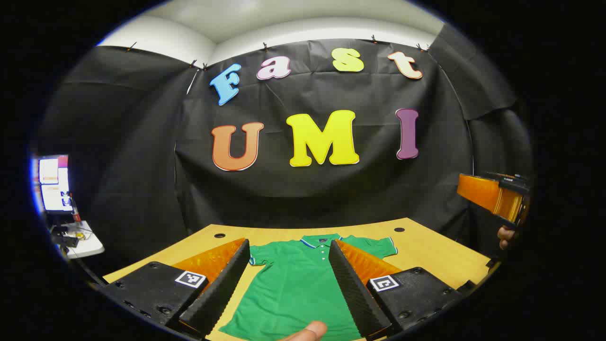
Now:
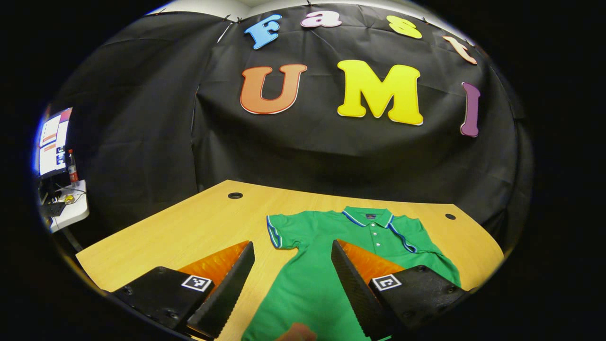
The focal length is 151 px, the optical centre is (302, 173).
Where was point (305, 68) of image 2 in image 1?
[261, 126]
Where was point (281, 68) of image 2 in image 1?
[243, 127]
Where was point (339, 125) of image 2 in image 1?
[292, 174]
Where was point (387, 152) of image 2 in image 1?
[332, 189]
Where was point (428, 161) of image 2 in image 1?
[372, 188]
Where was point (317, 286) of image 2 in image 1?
[281, 287]
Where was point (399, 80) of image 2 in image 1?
[337, 126]
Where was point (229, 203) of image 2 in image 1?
[215, 242]
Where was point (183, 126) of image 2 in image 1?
[169, 178]
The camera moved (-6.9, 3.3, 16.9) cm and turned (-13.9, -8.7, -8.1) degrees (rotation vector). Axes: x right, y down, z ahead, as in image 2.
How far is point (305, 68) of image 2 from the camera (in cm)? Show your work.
Same point in image 1: (261, 126)
Lens distortion: too large to triangulate
Depth ≈ 47.1 cm
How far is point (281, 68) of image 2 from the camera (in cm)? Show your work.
Same point in image 1: (243, 127)
Lens distortion: too large to triangulate
Depth ≈ 49.0 cm
